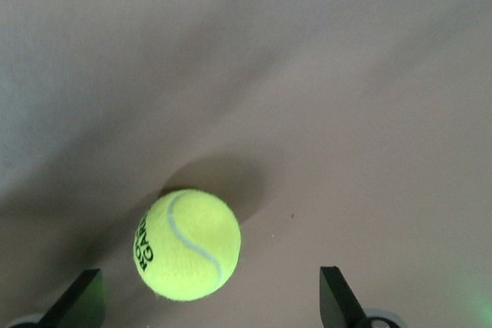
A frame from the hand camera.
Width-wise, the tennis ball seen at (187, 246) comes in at 63 mm.
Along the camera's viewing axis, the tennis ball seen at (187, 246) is 206 mm out.
